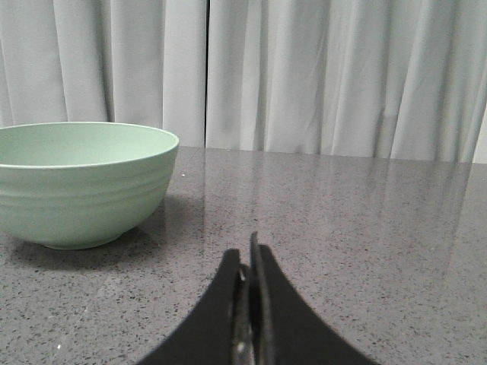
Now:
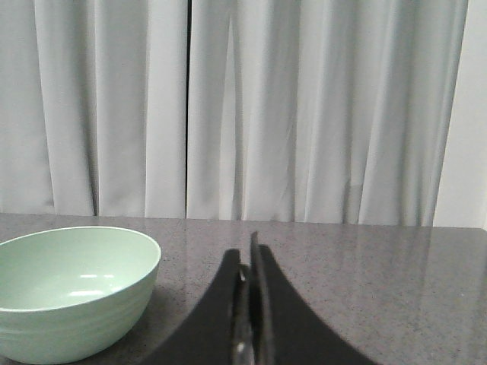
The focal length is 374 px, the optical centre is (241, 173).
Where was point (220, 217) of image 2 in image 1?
[240, 148]
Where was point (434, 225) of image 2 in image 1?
[475, 161]
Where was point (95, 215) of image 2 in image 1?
hidden
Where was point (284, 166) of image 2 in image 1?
[312, 92]
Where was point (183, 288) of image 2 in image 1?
[203, 198]
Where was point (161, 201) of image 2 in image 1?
[179, 127]
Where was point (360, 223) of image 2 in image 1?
[392, 156]
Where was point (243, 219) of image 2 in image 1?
[266, 150]
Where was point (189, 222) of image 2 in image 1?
[208, 150]
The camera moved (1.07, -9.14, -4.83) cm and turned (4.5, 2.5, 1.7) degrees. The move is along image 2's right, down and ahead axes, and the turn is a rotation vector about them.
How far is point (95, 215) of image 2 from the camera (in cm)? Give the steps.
In image 1: hidden, so can't triangulate
Estimated depth ≈ 84.3 cm
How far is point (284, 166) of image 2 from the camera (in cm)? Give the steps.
In image 1: (312, 92)
Lens distortion: small
With the camera's turn undone = (312, 92) rotated by (-4.5, -2.5, -1.7) degrees = (292, 121)
Parallax in y = 121 - 166 = -45 px
Pixels from centre = 121 - 173 = -52 px
Depth = (focal length · move down - pixels from centre · move ahead) / parallax = (374 · (-9.14) - (-52) · (-4.83)) / (-45) = (-3418.36 - 251.16) / (-45) = -3669.52 / (-45) = 81.5 cm
